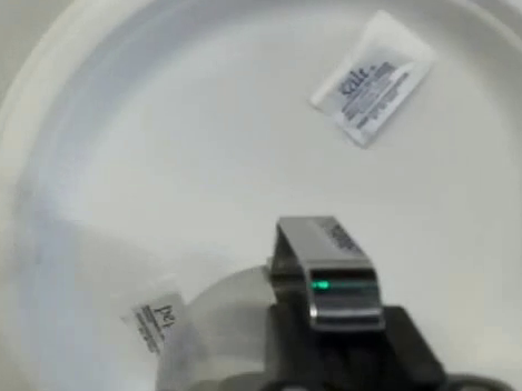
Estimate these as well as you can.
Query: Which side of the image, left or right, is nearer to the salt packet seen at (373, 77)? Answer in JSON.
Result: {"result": "right"}
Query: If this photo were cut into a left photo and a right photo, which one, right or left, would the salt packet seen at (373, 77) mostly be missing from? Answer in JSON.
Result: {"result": "left"}
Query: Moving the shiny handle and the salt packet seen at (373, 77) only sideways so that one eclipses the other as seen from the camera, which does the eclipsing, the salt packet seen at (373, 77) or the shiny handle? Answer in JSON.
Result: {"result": "the shiny handle"}
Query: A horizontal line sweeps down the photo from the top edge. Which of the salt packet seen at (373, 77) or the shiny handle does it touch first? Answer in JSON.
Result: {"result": "the salt packet"}
